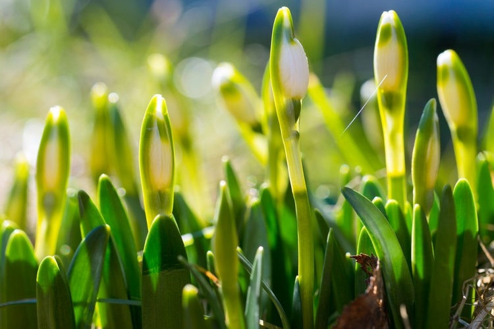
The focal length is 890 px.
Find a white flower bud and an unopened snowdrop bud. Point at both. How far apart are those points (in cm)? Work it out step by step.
White flower bud: pixel (294, 69), depth ~ 21.2 cm
Unopened snowdrop bud: pixel (51, 179), depth ~ 25.5 cm
Offset in the image plane ~ 7.3 cm
Depth offset = 25.5 - 21.2 = 4.3 cm
Total distance = sqrt(offset in the image plane**2 + depth offset**2) = sqrt(7.3**2 + 4.3**2) = 8.5 cm
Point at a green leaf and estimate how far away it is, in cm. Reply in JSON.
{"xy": [122, 241], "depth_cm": 24.2}
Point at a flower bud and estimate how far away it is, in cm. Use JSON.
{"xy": [156, 160], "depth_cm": 22.3}
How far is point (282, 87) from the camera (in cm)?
21.5
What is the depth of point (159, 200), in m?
0.227
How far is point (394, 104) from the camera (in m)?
0.242
